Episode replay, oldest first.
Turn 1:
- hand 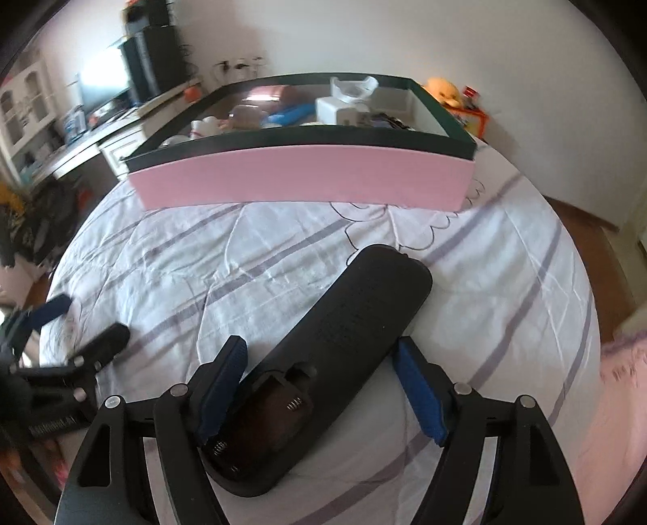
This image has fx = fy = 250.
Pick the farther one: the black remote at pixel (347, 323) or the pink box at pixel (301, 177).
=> The pink box.
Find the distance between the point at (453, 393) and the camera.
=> 2.7 inches.
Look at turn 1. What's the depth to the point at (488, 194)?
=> 6.9 inches.
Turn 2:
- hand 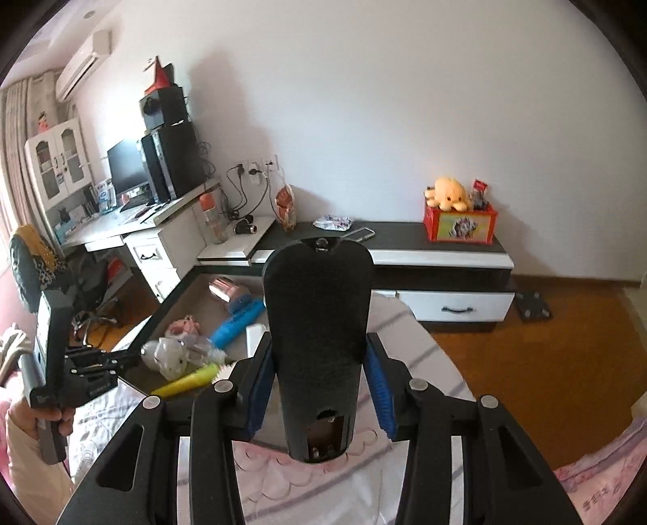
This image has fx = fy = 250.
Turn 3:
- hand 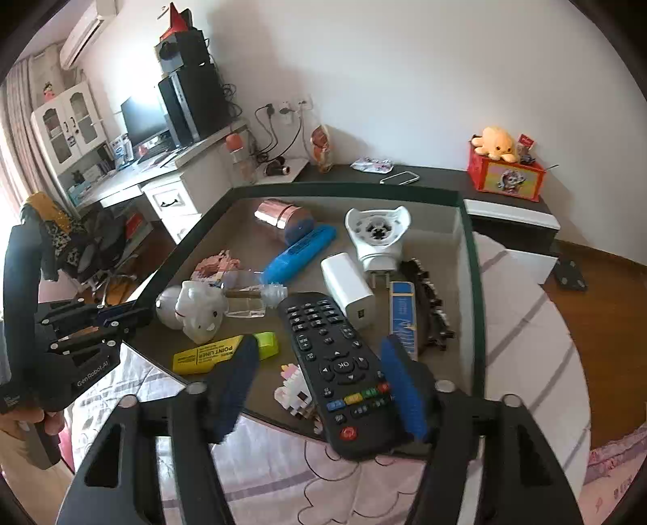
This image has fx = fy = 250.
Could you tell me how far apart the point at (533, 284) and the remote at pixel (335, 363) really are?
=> 8.7 inches.
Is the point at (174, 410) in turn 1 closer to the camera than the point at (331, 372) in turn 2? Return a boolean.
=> True
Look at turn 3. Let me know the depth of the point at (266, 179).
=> 42.5 inches.
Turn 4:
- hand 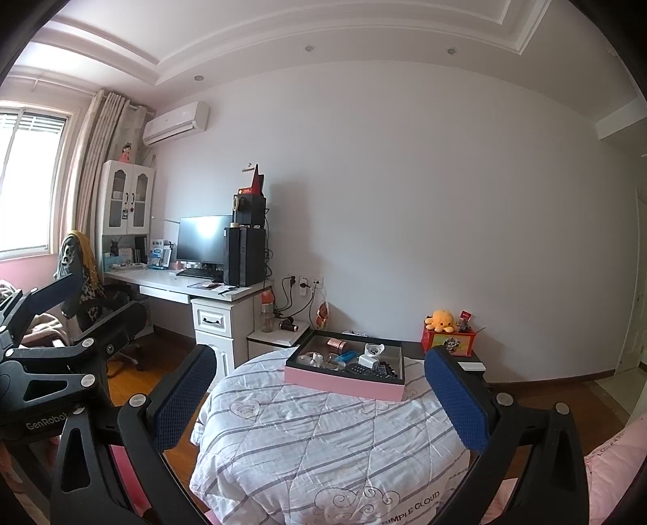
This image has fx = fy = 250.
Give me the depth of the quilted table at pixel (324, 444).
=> 14.1 inches.
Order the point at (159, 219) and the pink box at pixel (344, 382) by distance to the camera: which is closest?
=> The pink box at pixel (344, 382).
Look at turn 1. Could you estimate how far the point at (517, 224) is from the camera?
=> 6.0 inches.
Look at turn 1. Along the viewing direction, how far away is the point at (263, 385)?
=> 3.8 inches.
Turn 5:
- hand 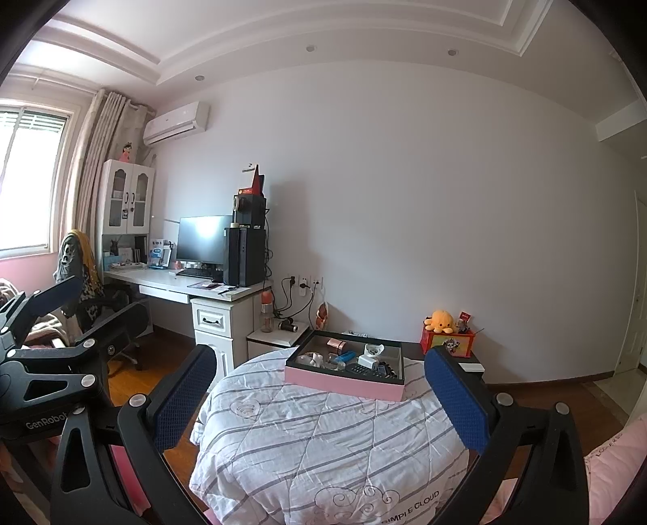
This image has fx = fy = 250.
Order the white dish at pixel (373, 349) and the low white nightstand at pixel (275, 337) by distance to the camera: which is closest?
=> The white dish.
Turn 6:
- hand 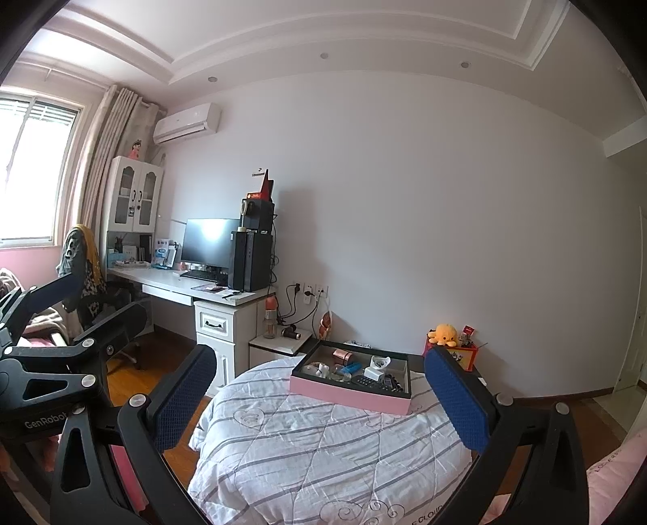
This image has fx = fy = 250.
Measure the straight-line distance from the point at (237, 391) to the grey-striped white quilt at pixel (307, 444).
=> 8.6 inches.
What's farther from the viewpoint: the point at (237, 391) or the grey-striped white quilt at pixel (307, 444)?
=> The point at (237, 391).
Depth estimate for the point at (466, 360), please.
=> 51.0 inches.
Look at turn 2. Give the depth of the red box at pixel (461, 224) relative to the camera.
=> 37.2 inches.
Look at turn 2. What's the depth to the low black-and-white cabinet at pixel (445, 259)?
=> 36.2 inches.
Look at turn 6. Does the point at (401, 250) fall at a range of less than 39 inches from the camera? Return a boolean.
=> False
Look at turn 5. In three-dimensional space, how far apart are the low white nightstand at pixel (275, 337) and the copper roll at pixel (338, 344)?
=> 34.0 inches.
